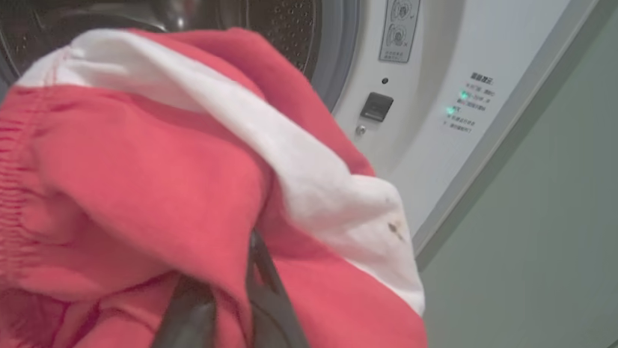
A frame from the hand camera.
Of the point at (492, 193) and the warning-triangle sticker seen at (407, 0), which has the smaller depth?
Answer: The warning-triangle sticker seen at (407, 0)
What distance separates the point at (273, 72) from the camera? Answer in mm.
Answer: 118 millimeters
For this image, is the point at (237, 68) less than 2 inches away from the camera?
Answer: No
